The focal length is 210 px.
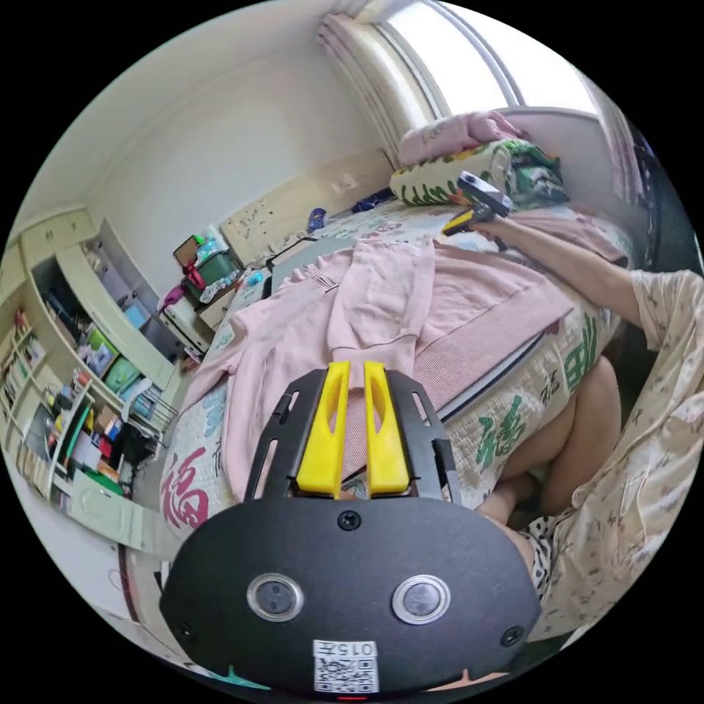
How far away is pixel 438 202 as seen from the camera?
1.009 m

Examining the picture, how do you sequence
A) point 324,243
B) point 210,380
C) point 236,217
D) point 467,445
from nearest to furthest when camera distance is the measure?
point 467,445 → point 210,380 → point 324,243 → point 236,217

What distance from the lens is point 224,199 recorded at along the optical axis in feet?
5.538

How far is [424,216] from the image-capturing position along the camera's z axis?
0.901 m

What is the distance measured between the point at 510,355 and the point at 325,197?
265.7 cm

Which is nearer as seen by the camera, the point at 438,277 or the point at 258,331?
the point at 438,277

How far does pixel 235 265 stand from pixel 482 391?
2.718 m

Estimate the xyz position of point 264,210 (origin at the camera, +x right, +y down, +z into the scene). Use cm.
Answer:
(-104.7, -173.6, 190.4)

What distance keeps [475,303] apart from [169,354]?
3.634m

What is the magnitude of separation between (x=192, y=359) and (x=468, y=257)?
2998 mm

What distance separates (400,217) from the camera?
3.497 ft

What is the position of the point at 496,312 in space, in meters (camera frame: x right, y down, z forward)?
(0.228, -0.077, 0.280)

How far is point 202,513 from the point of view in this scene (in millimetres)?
270

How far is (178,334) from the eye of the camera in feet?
6.430

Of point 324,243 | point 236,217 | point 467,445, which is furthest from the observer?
point 236,217

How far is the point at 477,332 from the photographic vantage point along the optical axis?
0.902 ft

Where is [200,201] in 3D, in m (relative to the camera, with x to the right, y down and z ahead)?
(-1.817, -1.872, 1.577)

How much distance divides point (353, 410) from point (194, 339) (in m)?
2.657

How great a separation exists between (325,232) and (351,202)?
85.1 cm

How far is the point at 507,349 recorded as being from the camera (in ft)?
0.779

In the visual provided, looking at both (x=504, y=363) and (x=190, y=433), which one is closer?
(x=504, y=363)

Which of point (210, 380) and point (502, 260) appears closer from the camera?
point (502, 260)

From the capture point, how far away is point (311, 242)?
159.4cm
